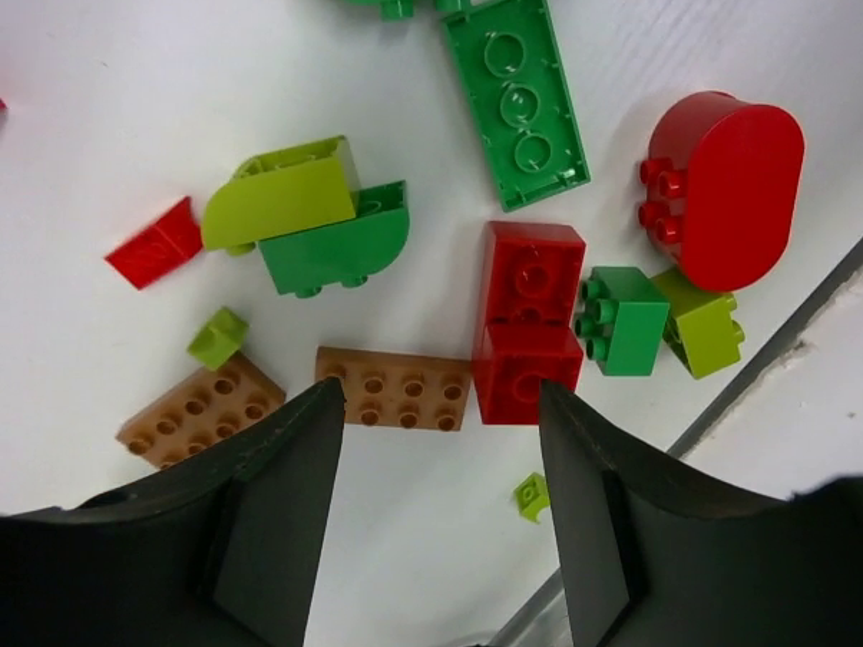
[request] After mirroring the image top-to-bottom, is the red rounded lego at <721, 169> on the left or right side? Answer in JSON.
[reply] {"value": "right"}
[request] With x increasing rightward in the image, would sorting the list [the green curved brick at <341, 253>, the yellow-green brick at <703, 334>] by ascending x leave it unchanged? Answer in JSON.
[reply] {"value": "yes"}
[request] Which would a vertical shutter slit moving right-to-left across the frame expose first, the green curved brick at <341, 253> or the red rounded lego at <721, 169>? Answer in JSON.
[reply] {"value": "the red rounded lego"}
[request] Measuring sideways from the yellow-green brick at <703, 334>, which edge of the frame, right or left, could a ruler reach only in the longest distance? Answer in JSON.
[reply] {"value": "left"}
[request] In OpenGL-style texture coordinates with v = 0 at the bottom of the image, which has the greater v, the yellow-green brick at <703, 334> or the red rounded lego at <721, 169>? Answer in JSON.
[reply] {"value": "the red rounded lego"}
